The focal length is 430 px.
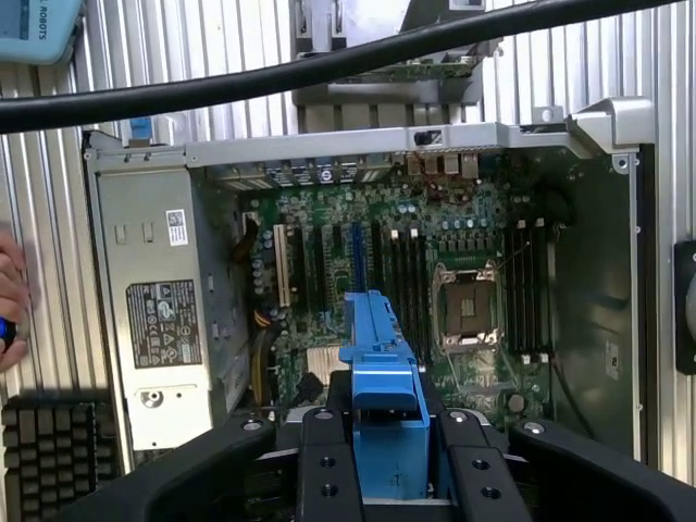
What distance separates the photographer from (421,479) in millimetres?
112

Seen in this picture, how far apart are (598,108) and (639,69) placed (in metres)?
0.224

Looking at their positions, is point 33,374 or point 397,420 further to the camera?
point 33,374

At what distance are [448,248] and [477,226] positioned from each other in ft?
0.135

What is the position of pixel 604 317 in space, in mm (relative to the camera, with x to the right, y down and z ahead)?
(223, 45, 369)

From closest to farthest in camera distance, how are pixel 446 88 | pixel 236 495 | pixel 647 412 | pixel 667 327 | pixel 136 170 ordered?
pixel 236 495, pixel 136 170, pixel 647 412, pixel 446 88, pixel 667 327

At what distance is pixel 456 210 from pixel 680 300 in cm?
29.6

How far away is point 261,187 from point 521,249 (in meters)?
0.286

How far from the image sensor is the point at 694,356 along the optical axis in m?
0.502

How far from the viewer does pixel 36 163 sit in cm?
46.7

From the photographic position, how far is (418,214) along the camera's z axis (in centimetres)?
46.3

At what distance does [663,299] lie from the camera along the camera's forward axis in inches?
19.79

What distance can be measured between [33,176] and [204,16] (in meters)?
0.258

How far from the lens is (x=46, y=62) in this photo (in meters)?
0.431

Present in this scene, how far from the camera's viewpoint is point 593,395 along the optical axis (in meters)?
0.398

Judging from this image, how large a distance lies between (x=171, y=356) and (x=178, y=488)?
25.9cm

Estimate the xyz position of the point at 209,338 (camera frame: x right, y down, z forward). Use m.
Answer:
(-0.106, 0.056, 0.328)

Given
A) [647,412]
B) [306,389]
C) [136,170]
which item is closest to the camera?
[136,170]

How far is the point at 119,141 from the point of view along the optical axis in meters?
0.332

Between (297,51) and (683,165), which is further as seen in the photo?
(683,165)

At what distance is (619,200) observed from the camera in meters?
0.331

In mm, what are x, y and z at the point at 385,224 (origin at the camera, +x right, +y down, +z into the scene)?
(41, -44, 463)

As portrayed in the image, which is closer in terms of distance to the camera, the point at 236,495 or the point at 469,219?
the point at 236,495
